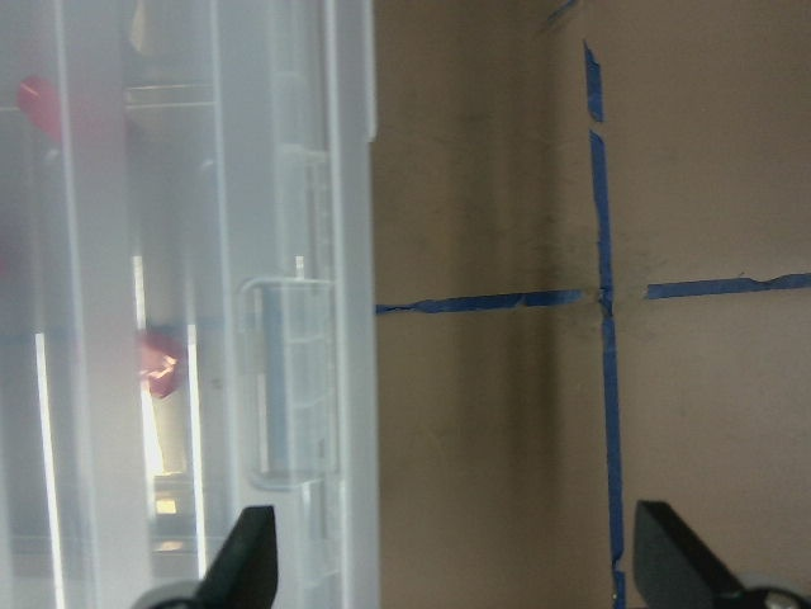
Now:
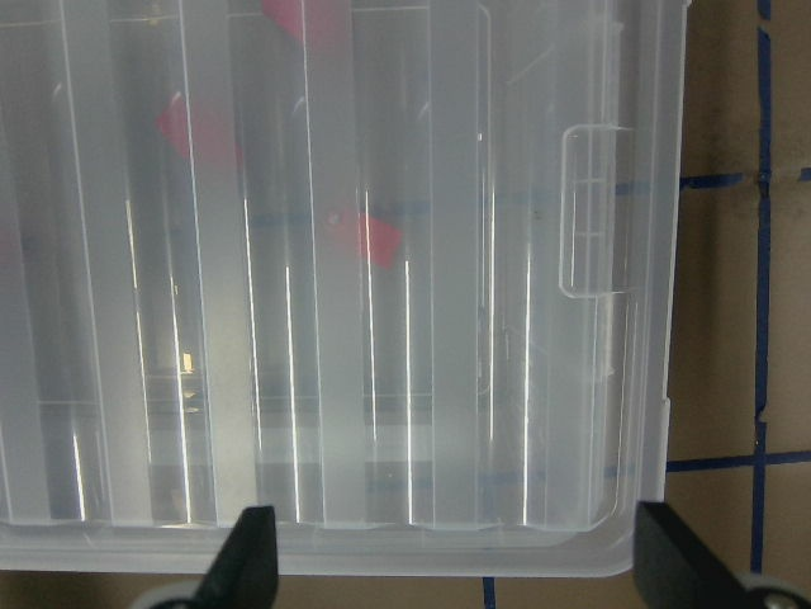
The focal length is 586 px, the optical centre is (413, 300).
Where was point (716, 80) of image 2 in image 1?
[546, 187]
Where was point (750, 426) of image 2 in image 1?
[607, 577]
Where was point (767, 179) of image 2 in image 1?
[609, 297]
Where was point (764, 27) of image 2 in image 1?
[597, 129]
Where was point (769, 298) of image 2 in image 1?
[619, 430]
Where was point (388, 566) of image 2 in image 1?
out of view
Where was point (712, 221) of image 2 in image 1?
[550, 342]
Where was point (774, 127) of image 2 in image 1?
[614, 239]
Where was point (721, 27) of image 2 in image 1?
[549, 130]
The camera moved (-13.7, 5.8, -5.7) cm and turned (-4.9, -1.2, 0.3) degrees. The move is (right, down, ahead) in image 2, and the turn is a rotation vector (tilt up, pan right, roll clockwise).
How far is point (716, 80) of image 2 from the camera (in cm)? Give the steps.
Same point in image 1: (546, 187)
Lens distortion: small
With the camera's turn undone = (546, 187) rotated by (4.9, 1.2, -0.3) degrees = (561, 133)
Disparity in x = 561 − 716 = -155 px
Pixels from centre = 561 − 413 = 148 px
Depth = (focal length × move right − pixels from centre × move ahead) / disparity = (586 × (-13.7) − 148 × (-5.7)) / (-155) = (-8028.2 − (-843.6)) / (-155) = -7184.6 / (-155) = 46.4 cm
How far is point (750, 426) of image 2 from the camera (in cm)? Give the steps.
Same point in image 1: (607, 577)
Lens distortion: small
With the camera's turn undone = (607, 577) rotated by (4.9, 1.2, -0.3) degrees = (615, 519)
Disparity in x = 615 − 750 = -135 px
Pixels from centre = 615 − 413 = 202 px
Depth = (focal length × move right − pixels from centre × move ahead) / disparity = (586 × (-13.7) − 202 × (-5.7)) / (-135) = (-8028.2 − (-1151.4)) / (-135) = -6876.8 / (-135) = 50.9 cm
